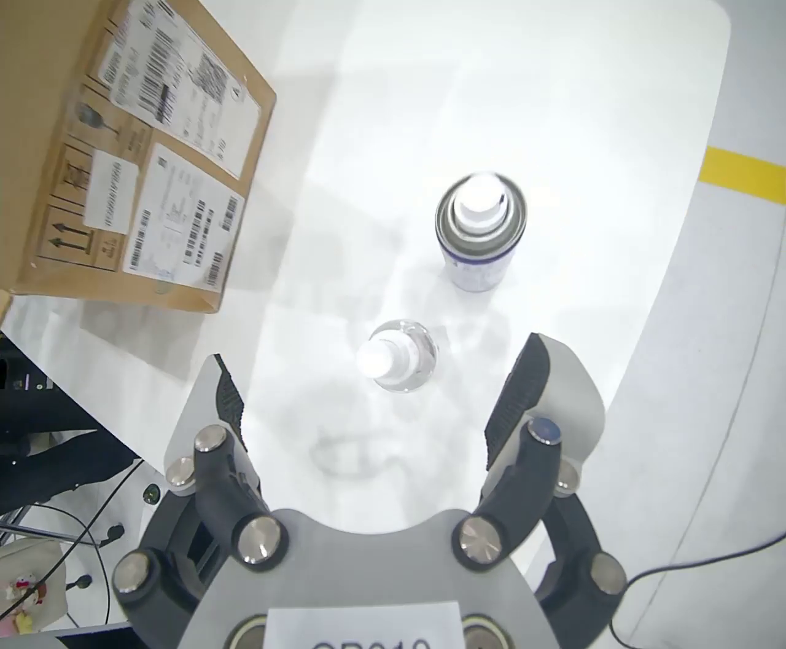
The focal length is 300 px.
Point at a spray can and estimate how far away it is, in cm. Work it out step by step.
Pixel: (481, 239)
Endpoints: (436, 212), (516, 247)
Span in pixels = sqrt((516 - 436)^2 + (247 - 212)^2) = 87 px
Physical span: about 4.5 cm
Distance = focal length * physical span / span in pixels = 300 * 4.5 / 87 = 15.5 cm
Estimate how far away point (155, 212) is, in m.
0.23
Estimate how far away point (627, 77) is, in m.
0.20
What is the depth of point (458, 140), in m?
0.24
